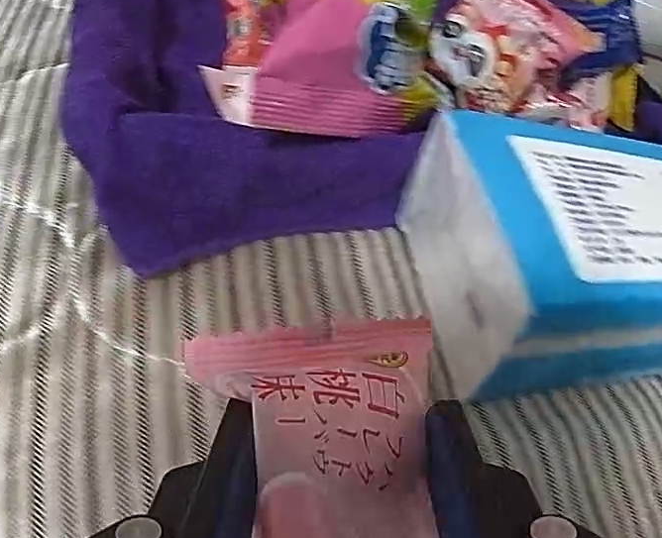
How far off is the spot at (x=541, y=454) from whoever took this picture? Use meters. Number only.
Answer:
0.194
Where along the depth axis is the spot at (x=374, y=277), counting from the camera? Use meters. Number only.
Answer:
0.228
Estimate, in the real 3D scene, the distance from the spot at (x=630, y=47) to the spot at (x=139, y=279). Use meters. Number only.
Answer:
0.292
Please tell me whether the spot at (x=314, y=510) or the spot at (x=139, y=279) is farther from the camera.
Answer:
spot at (x=139, y=279)
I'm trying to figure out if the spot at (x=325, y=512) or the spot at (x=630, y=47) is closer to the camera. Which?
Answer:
spot at (x=325, y=512)
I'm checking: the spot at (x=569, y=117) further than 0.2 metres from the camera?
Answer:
yes
